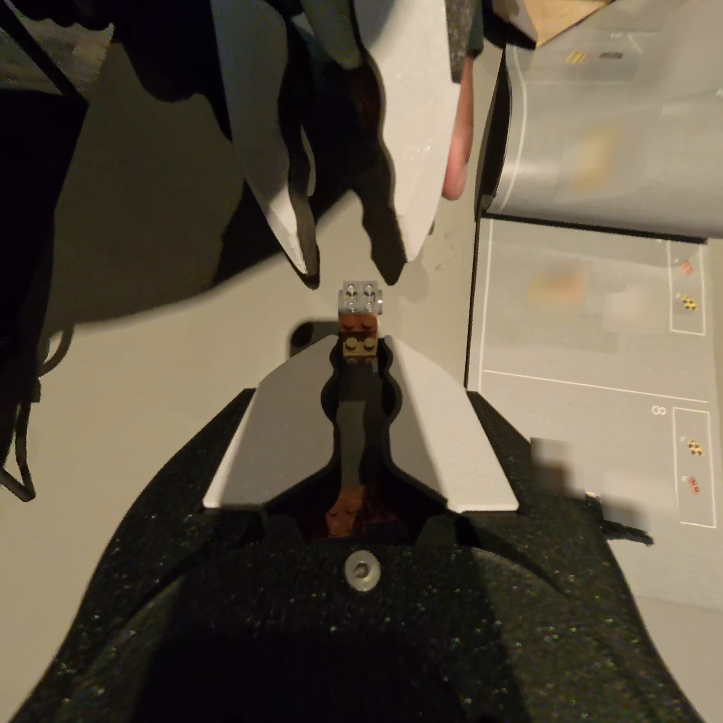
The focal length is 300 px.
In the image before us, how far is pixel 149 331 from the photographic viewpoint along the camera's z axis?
16.4 centimetres

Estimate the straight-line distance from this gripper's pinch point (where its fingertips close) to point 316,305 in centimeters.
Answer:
4.0

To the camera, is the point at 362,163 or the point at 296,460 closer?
the point at 296,460

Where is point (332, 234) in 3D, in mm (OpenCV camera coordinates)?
(-17, -74, 175)

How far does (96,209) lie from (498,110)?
0.250 metres

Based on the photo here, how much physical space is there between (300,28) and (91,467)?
287mm

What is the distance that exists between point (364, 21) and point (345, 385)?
13.5 centimetres

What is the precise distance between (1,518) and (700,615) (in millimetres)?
332

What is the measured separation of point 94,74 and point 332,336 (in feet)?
5.497

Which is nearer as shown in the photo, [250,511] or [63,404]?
[250,511]

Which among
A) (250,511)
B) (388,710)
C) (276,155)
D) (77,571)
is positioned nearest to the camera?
(388,710)

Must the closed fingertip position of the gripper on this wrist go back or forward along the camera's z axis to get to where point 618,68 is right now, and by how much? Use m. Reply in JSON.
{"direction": "forward", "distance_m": 0.023}

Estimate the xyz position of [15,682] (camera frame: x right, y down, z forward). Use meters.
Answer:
(-0.152, 0.141, 0.133)

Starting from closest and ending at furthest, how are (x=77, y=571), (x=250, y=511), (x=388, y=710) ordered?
(x=388, y=710) → (x=250, y=511) → (x=77, y=571)

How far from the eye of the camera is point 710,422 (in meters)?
0.153

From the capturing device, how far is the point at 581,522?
6.1 cm

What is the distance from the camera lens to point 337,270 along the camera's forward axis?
171 mm

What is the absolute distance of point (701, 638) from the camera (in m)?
0.138

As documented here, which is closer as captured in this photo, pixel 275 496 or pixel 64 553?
pixel 275 496

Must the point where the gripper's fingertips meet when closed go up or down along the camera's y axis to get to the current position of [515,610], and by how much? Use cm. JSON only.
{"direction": "down", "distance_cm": 4.7}

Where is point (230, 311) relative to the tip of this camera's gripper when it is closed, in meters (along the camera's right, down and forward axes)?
(-0.072, -0.018, 0.023)

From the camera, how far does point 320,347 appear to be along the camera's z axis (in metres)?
0.115

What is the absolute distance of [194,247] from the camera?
6.82 inches

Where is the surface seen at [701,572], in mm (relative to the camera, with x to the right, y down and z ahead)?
(158, 98, 141)

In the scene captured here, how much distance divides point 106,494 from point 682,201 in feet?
1.027

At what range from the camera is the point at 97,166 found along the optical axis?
0.596 feet

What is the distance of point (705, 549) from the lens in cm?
14.2
